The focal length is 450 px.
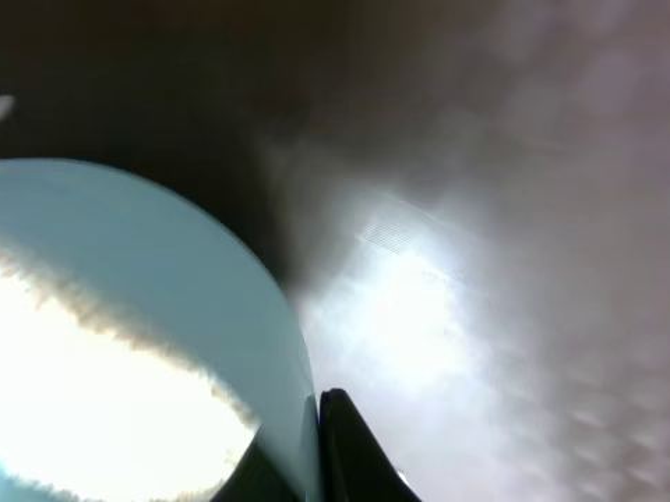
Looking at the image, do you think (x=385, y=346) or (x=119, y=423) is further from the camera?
(x=385, y=346)

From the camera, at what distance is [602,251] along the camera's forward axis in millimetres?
118

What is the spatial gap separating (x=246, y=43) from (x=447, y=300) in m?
0.079

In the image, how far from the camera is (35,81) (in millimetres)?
91

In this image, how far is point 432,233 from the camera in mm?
113

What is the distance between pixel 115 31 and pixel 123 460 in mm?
97

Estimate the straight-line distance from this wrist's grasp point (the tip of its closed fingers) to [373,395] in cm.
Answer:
4.3

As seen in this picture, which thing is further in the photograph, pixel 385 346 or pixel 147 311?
pixel 385 346

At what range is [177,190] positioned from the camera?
10.3 cm

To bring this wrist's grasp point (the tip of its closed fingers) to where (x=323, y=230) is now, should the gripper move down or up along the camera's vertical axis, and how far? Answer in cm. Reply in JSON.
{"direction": "up", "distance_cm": 3.9}

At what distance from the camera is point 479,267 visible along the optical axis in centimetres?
11.8

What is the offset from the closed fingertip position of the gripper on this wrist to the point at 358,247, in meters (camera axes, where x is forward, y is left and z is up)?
(0.018, -0.011, 0.034)

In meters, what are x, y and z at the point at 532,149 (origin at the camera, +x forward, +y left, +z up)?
(0.105, -0.045, 0.023)

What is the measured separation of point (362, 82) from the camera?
0.316 ft

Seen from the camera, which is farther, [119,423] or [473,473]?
[473,473]

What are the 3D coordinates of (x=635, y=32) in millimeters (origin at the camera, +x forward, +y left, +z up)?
(96, -62, 45)

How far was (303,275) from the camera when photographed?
0.115 metres

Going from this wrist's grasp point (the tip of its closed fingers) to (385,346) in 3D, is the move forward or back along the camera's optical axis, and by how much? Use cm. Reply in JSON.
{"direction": "forward", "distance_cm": 3.1}

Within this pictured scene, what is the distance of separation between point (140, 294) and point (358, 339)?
60 mm

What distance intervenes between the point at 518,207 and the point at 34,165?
11.2 cm

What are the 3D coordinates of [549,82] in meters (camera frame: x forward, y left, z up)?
(0.099, -0.046, 0.036)

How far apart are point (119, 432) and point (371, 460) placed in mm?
70

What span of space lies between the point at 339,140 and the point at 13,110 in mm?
70

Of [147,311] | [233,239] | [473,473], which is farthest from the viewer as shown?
[473,473]

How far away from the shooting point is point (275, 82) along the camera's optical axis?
0.095 metres

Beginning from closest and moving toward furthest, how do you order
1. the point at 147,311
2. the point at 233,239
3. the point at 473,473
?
1. the point at 147,311
2. the point at 233,239
3. the point at 473,473

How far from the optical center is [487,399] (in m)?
0.137
